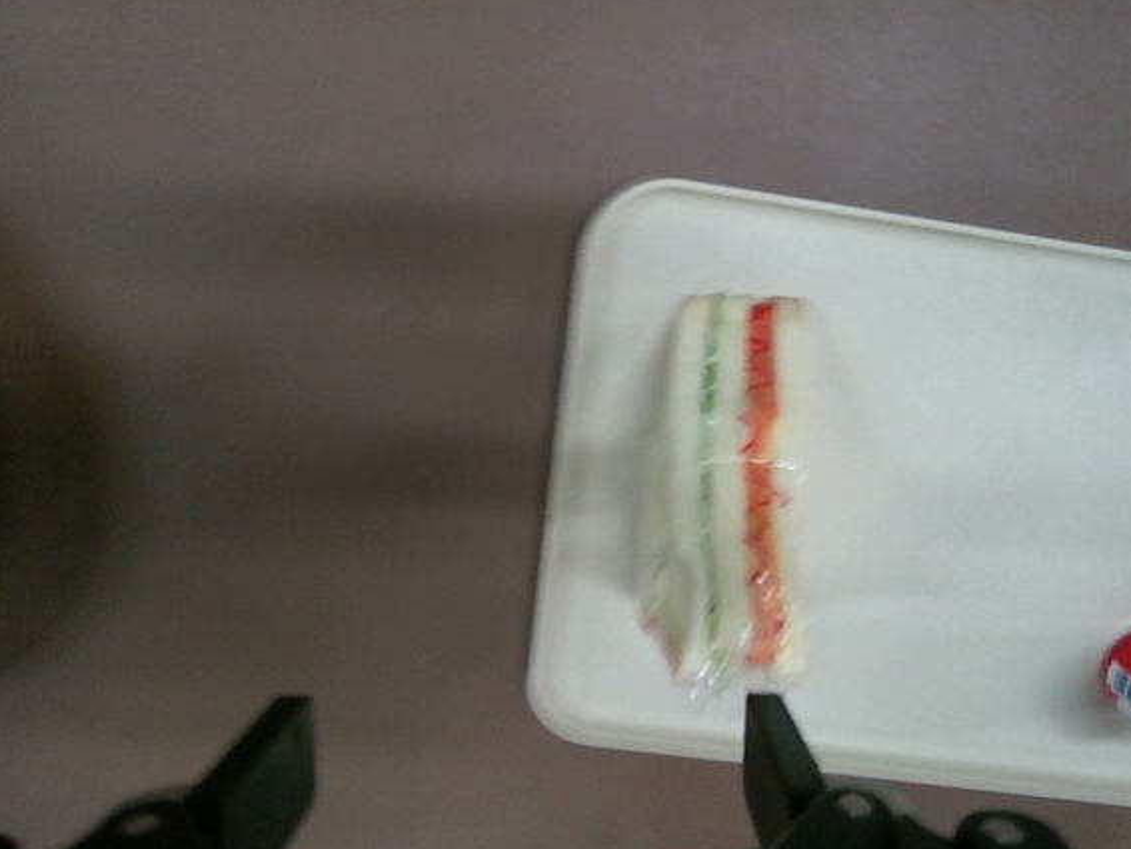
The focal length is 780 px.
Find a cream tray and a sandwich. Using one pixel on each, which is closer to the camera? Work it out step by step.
Cream tray: pixel (992, 434), depth: about 33.9 cm
Sandwich: pixel (734, 494), depth: about 26.2 cm
Comparison: 26.2 < 33.9
Closer to the camera: sandwich
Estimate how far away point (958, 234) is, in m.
0.317
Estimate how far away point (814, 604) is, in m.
0.360
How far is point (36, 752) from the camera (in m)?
0.380
